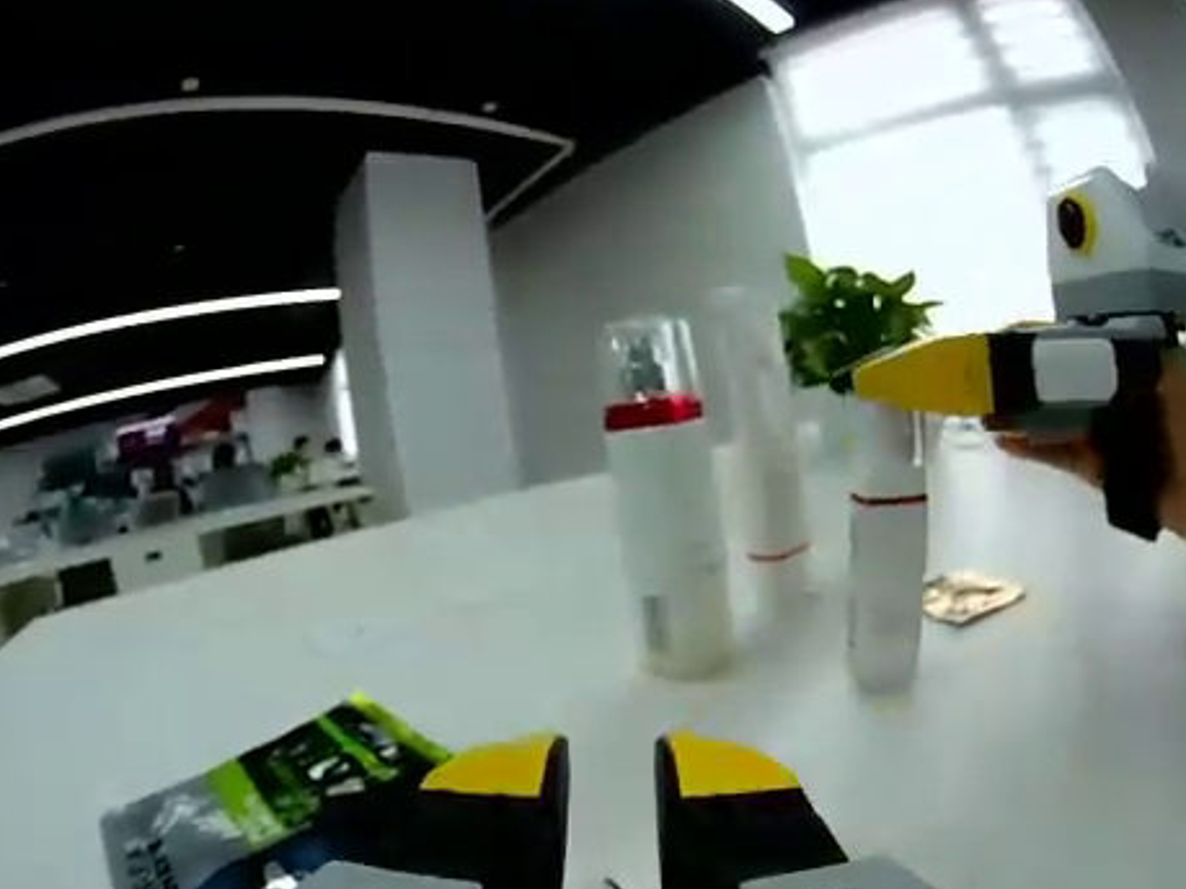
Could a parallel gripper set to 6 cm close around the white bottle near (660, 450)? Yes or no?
yes
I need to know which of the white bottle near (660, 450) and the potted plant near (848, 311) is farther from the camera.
the potted plant
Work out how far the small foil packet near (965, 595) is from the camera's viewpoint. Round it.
approx. 25 cm
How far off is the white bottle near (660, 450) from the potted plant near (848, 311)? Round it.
approx. 78 cm
